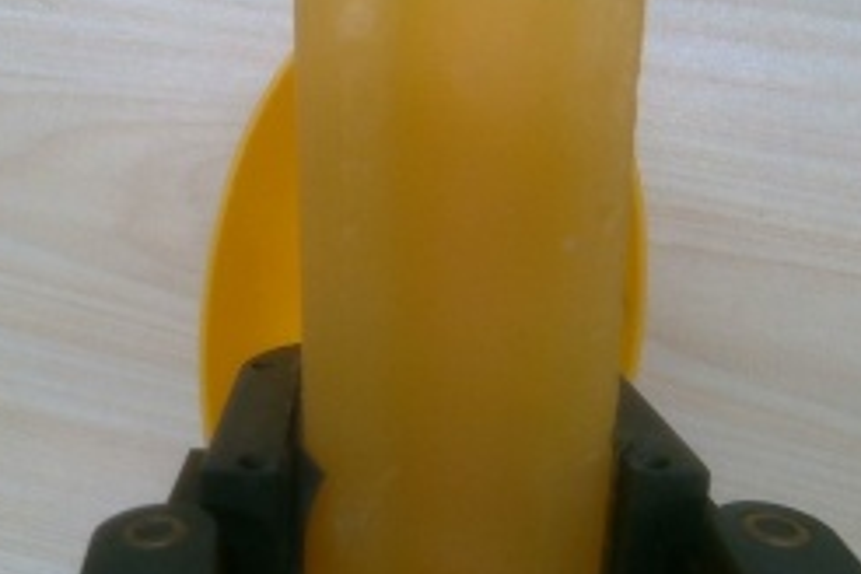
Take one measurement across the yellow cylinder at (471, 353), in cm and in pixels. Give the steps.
Physical size ≈ 3.1 cm
Opposite edges: (306, 353), (621, 353)
Size in the image = 621 − 306 = 315 px
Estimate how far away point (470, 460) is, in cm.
7.4
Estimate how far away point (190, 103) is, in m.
0.186
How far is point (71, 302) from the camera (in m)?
0.202
